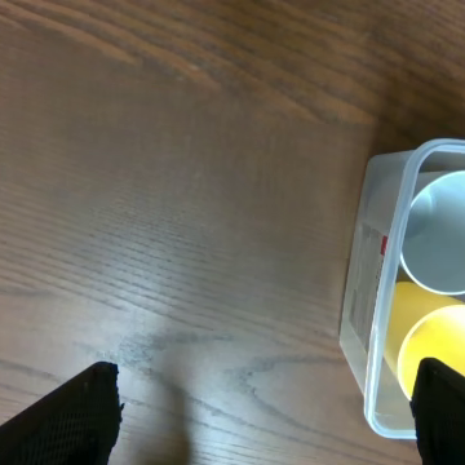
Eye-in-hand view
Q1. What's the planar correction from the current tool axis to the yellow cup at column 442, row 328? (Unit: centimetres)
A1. 12.1 cm right and 10.4 cm down.

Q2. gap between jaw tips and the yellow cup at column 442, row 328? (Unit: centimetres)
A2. 21.7 cm.

